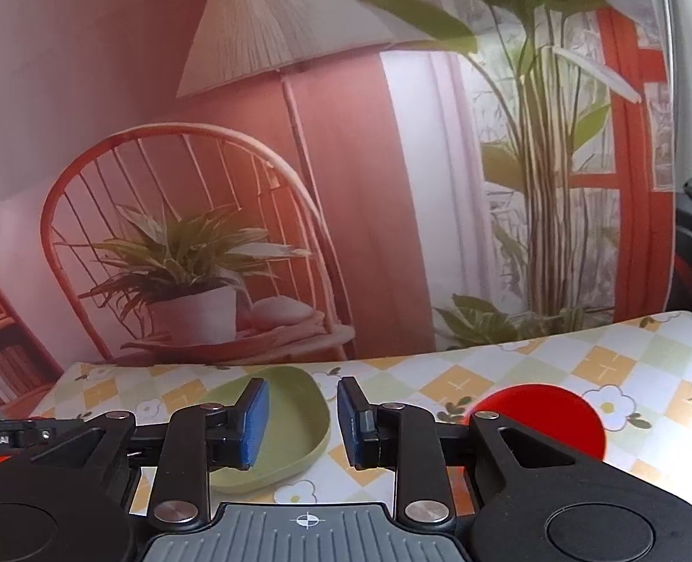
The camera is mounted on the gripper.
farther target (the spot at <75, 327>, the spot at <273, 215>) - the spot at <75, 327>
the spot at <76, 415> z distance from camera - 19.4 inches
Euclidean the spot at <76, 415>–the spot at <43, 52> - 19.2 inches
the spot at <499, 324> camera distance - 22.8 inches
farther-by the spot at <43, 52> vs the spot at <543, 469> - 11.7 inches
